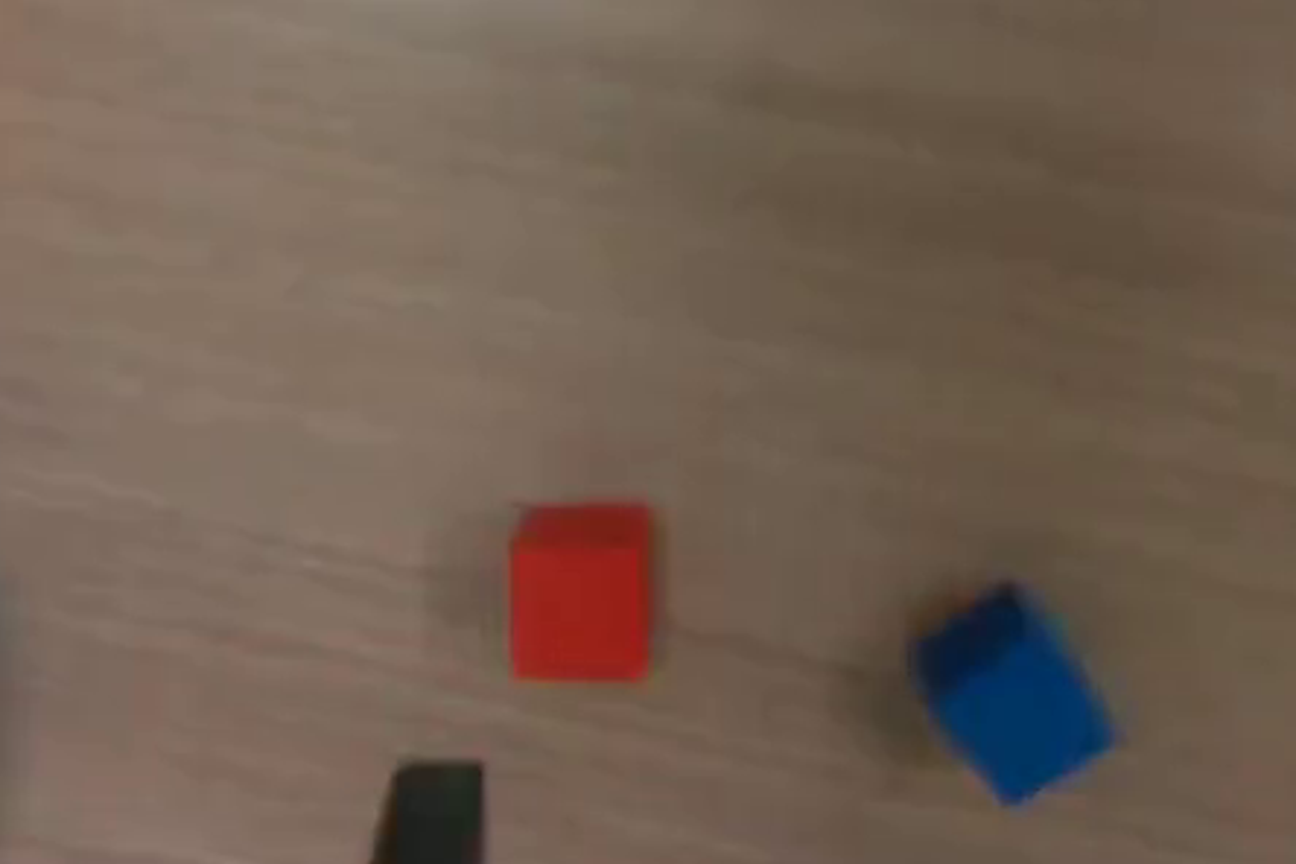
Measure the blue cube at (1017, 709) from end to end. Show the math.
Real size ≈ 3.4 cm
Endpoints: (957, 618), (1061, 776)
Size in pixels = sqrt((1061 - 957)^2 + (776 - 618)^2) = 189 px
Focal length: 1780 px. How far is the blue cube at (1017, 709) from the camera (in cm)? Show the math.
Depth = focal length * real size / size in pixels = 1780 * 3.4 / 189 = 32.0 cm
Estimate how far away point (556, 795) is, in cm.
36.2
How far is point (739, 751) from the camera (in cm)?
35.8
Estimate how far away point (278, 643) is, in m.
0.362
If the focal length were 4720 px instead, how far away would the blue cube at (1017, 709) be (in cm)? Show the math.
Depth = focal length * real size / size in pixels = 4720 * 3.4 / 189 = 84.9 cm
